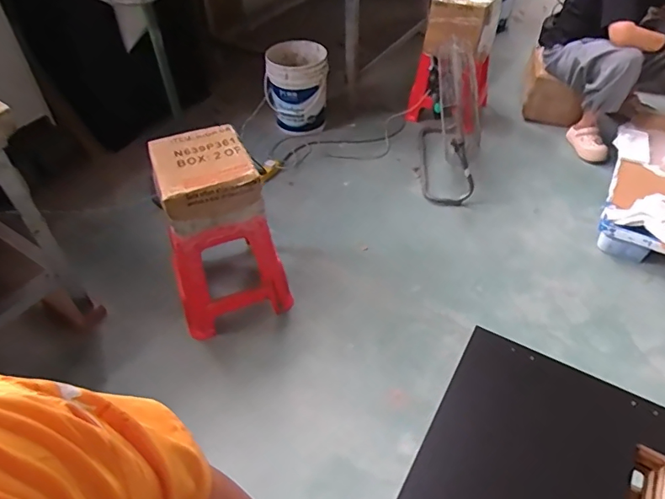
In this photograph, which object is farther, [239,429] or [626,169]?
[626,169]

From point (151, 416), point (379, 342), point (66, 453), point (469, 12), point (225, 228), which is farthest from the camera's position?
point (469, 12)

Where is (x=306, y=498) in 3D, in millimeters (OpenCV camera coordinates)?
(-73, 704, 1364)

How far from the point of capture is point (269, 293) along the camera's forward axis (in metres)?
1.727

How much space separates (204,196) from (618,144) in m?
1.922

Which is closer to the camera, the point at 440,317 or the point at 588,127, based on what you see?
the point at 440,317

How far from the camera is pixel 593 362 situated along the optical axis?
1.605m

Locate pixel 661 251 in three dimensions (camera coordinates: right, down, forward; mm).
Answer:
(1255, 8, 1841)

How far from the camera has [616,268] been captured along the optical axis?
1.960 metres

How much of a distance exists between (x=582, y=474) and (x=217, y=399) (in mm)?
1097

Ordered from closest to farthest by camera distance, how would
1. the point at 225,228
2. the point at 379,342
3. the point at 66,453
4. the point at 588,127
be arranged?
1. the point at 66,453
2. the point at 225,228
3. the point at 379,342
4. the point at 588,127

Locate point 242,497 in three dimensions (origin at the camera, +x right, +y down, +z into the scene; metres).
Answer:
(-0.086, 0.234, 0.456)

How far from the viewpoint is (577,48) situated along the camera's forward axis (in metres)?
2.301

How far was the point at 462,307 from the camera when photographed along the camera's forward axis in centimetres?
168.7

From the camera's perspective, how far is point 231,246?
186.7 cm

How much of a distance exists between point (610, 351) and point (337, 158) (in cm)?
141.4

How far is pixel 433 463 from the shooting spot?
0.709 m

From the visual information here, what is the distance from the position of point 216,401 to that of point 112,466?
1324 mm

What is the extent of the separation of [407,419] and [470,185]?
109.8 cm

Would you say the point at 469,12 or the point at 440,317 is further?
the point at 469,12

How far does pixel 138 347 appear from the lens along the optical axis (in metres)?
1.534

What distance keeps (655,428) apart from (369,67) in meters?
2.116

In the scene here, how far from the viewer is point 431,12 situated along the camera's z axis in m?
2.284
